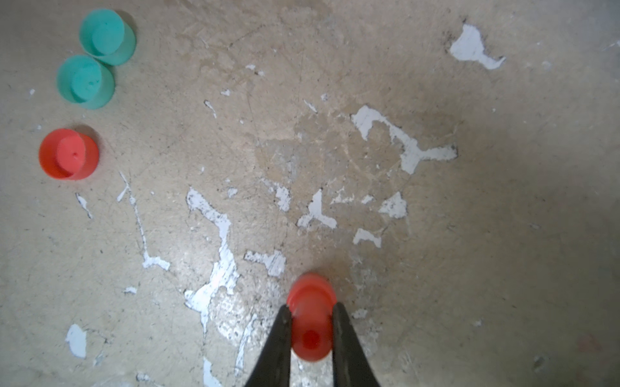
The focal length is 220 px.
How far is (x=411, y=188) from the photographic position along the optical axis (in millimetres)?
124

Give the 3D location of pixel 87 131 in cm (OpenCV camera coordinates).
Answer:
(-12.9, -3.3, 12.7)

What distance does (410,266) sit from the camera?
0.12m

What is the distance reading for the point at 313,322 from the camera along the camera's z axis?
0.09 m

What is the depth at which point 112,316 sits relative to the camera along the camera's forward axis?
12.2cm

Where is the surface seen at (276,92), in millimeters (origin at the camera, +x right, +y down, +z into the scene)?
(-19, -54, 126)

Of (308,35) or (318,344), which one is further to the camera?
(308,35)

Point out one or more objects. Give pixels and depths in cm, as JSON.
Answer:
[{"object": "small red stamp", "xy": [312, 322], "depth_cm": 8.5}]

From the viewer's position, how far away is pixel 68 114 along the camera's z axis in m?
0.13

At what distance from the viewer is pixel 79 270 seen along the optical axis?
0.405ft

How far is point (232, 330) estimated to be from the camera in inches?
4.78

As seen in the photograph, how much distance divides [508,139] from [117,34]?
0.23 metres

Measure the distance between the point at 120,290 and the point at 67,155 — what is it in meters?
0.08

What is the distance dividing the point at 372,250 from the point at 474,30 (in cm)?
13.3

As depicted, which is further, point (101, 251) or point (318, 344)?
point (101, 251)

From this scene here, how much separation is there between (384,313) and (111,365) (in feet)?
0.51

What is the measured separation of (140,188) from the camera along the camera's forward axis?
0.410 ft
